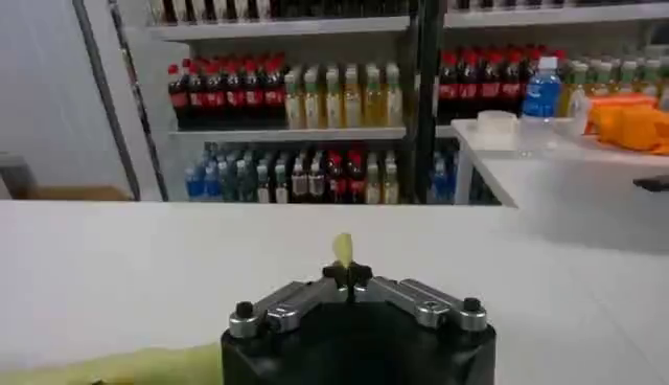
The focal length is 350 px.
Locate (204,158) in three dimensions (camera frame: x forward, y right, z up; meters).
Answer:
(1.523, -0.592, 0.179)

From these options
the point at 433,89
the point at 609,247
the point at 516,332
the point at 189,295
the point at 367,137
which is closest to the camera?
the point at 516,332

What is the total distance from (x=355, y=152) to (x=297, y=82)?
0.345 m

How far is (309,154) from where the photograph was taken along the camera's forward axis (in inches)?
57.90

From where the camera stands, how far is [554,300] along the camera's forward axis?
364mm

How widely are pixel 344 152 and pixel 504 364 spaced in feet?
3.736

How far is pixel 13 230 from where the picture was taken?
0.547 meters

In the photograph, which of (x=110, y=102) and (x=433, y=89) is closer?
(x=433, y=89)

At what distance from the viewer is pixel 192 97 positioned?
1.269m

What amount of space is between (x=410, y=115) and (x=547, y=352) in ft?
3.166

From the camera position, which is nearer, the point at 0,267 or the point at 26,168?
the point at 0,267

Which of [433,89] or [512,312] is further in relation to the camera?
[433,89]

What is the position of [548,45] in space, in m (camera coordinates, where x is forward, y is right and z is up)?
(1.343, 0.822, 0.601)

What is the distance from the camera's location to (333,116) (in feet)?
4.110

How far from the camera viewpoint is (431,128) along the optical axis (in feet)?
3.751

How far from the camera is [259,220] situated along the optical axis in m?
0.546

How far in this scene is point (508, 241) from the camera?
469 millimetres

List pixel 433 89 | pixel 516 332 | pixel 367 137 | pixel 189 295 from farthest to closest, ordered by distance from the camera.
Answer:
pixel 367 137 → pixel 433 89 → pixel 189 295 → pixel 516 332

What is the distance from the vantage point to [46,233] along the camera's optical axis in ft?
1.759

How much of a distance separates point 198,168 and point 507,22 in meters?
1.239

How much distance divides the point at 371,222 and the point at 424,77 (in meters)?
0.710

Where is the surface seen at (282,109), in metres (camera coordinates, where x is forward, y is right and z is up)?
(1.280, -0.206, 0.331)

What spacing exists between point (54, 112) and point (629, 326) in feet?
8.481
